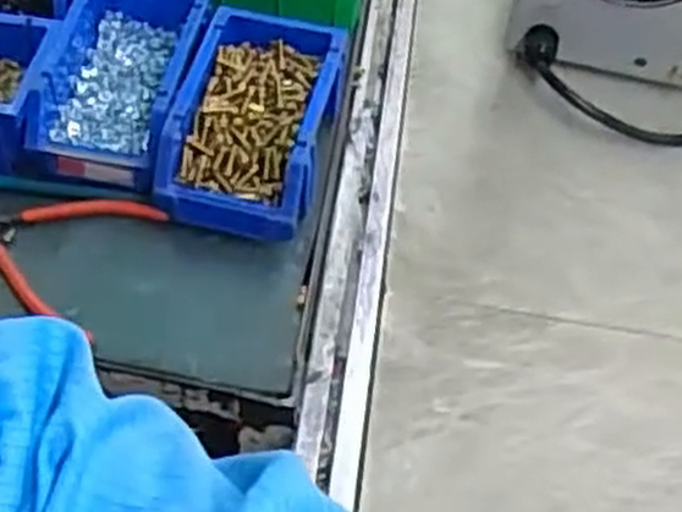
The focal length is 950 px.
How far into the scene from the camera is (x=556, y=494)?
23.74 inches

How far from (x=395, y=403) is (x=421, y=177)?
0.624 feet

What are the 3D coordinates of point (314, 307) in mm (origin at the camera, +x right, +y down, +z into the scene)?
(-19, 33, 653)

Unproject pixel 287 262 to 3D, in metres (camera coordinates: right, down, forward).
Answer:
(-0.037, 0.003, 0.654)

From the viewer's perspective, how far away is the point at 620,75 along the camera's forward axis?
31.12 inches

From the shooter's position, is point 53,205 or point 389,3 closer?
point 53,205

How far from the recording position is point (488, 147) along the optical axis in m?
0.762

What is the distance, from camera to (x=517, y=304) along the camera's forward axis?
672mm

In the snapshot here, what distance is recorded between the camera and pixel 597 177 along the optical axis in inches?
29.34

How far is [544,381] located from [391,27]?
359mm

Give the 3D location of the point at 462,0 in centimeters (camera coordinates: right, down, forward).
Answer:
(11.0, -23.3, 85.6)

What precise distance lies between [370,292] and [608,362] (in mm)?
159

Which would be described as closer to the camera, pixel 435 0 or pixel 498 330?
pixel 498 330

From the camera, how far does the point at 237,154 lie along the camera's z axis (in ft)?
2.129

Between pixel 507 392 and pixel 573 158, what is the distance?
0.217 meters

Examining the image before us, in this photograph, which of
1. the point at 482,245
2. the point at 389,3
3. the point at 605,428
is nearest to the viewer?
the point at 605,428

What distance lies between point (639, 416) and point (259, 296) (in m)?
0.250

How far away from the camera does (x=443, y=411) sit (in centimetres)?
62.2

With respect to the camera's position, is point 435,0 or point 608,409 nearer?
point 608,409

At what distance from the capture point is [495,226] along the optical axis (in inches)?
28.02

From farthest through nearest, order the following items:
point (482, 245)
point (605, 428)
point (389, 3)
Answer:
point (389, 3) → point (482, 245) → point (605, 428)

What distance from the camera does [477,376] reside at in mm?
639

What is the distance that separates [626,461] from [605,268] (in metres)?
0.138
